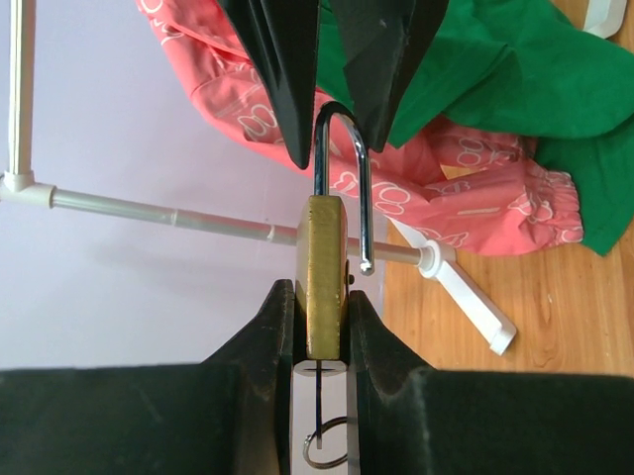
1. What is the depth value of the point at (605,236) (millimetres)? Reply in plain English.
Somewhere near 384 mm.
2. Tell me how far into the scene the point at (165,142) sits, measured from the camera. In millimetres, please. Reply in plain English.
It's about 686 mm away.
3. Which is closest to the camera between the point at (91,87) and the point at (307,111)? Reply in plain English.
Going with the point at (307,111).
